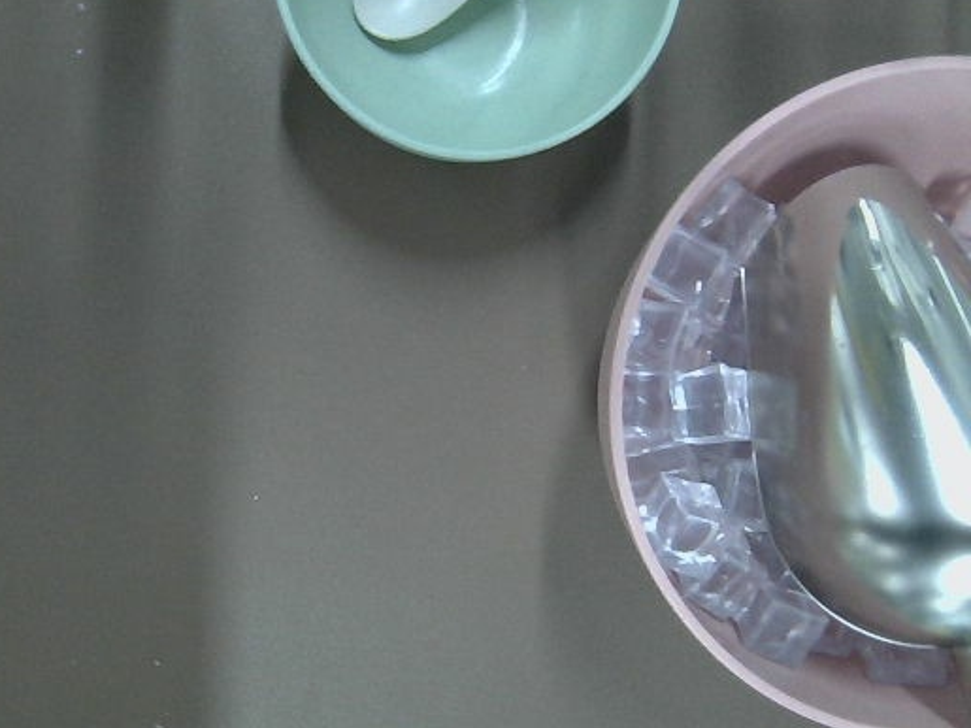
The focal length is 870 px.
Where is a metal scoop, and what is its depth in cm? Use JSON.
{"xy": [860, 278], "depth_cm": 26.5}
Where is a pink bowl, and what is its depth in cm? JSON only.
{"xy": [902, 114], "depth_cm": 27.2}
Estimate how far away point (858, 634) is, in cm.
27.9
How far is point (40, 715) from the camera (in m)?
0.339
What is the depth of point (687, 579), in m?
0.274
